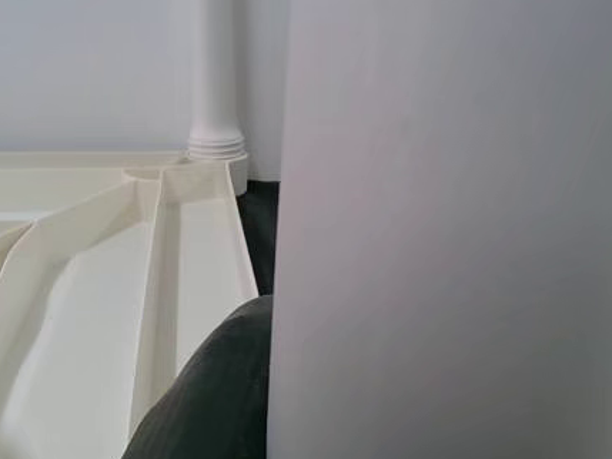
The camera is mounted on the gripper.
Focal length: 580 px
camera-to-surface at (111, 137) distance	518 mm
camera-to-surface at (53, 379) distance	243 mm
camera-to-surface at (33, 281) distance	327 mm
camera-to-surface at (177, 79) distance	518 mm
